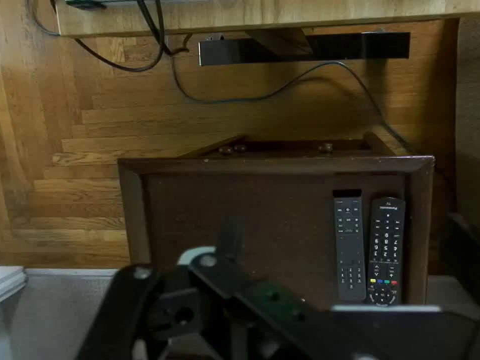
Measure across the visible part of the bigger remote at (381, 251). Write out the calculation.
Actual size: about 4.9 cm
Edges: (369, 251), (402, 252)
Apparent size = sqrt((402 - 369)^2 + (252 - 251)^2) = 33 px
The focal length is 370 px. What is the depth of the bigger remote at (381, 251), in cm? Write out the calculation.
Depth = focal length * actual size / apparent size = 370 * 4.9 / 33 = 54.9 cm
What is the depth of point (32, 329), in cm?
165.3
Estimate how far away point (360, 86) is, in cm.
115.5
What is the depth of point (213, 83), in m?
1.242
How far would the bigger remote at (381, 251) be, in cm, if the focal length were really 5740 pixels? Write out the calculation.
Depth = focal length * actual size / apparent size = 5740 * 4.9 / 33 = 852.3 cm
